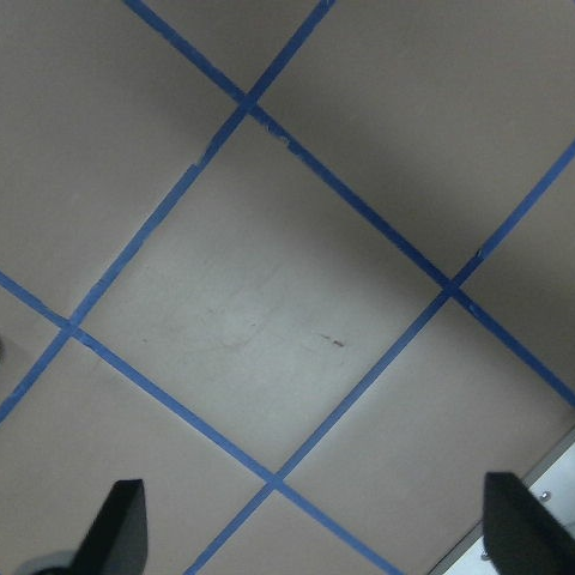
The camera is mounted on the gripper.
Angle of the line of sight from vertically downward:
13°
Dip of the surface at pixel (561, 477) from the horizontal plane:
4°
